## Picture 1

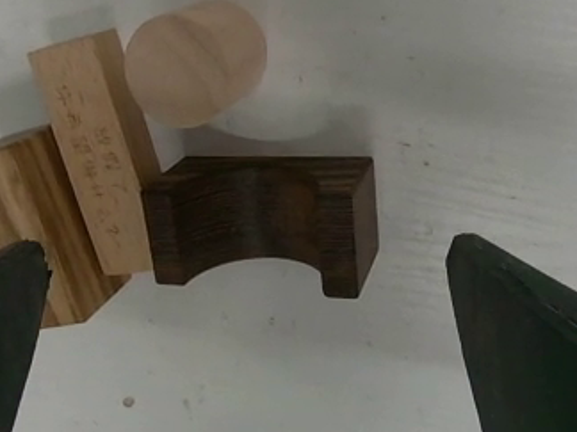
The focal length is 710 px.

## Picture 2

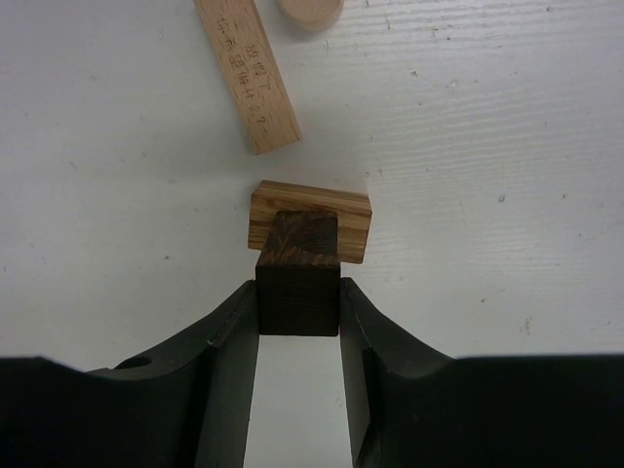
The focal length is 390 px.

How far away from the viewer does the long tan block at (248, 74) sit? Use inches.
The camera is 7.1 inches from the long tan block at (248, 74).

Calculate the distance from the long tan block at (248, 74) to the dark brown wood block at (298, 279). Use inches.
About 4.1 inches apart.

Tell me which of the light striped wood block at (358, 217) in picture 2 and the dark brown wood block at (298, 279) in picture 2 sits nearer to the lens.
The nearer one is the dark brown wood block.

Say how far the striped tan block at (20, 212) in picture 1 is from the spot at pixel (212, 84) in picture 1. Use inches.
Just about 3.0 inches.

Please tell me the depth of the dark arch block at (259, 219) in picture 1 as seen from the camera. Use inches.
I'd estimate 8.1 inches.

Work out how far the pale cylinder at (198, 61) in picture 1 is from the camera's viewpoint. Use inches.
Depth: 6.7 inches.

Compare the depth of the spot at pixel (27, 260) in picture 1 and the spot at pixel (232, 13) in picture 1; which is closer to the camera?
Pretty sure it's the spot at pixel (27, 260) in picture 1.

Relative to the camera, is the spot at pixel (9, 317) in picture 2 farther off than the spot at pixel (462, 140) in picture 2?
yes

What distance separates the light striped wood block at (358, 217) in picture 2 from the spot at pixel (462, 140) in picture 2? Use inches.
That's roughly 2.7 inches.

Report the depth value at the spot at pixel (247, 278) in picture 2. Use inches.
I'd estimate 9.3 inches.

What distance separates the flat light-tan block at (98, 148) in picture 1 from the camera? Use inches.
It's about 8.2 inches away.

